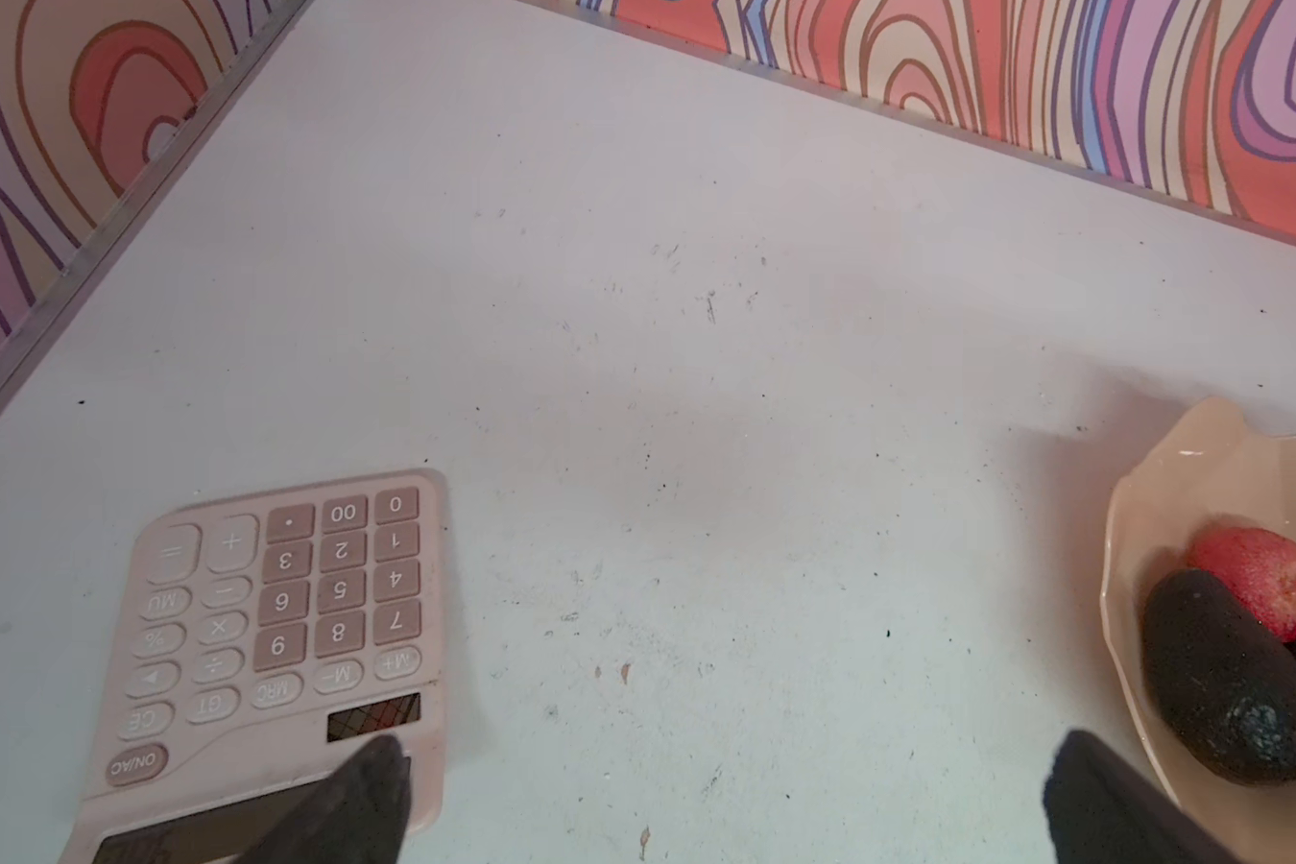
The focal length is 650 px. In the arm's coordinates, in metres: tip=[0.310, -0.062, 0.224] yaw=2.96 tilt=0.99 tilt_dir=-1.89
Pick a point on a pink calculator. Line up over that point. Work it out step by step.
Pink calculator: at (274, 672)
Spot straight below the gripper: (613, 792)
Gap right in the picture: about -0.137 m
Gap up in the picture: about 0.039 m
Picture right, in the arm's axes = (cos(yaw), sin(yaw)) = (cos(2.96), sin(2.96)) = (-0.984, 0.181)
Picture up, in the arm's axes = (-sin(yaw), cos(yaw)) = (-0.181, -0.984)
Move = gap right * picture right + gap up * picture up = -0.137 * (-0.984, 0.181) + 0.039 * (-0.181, -0.984) = (0.128, -0.063) m
Goal = tip + move = (0.310, -0.062) + (0.128, -0.063) = (0.438, -0.125) m
Distance to move = sqrt(0.128^2 + (-0.063)^2) = 0.143 m
Already lined up (within 0.02 m)? 0.143 >= 0.02, so no
